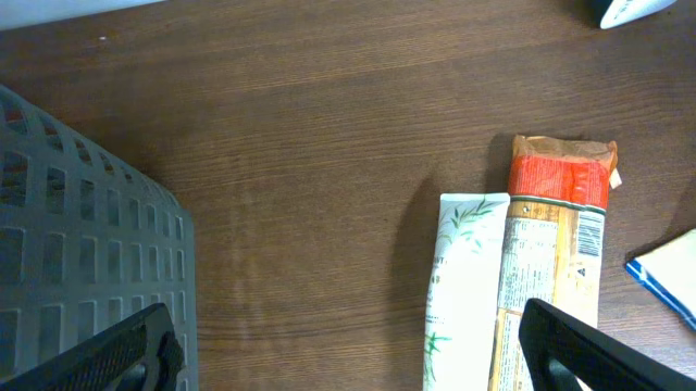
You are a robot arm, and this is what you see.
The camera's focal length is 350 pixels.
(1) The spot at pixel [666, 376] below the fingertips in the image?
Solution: Yes.
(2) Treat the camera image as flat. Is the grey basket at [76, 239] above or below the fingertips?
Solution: In the camera image, the grey basket at [76, 239] is above the fingertips.
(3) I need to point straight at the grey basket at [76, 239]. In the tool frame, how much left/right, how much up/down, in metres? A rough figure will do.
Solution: You'd move 0.15 metres left and 0.04 metres down.
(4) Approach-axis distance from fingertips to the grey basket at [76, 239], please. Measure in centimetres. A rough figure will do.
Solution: Roughly 10 centimetres ahead of the tips.
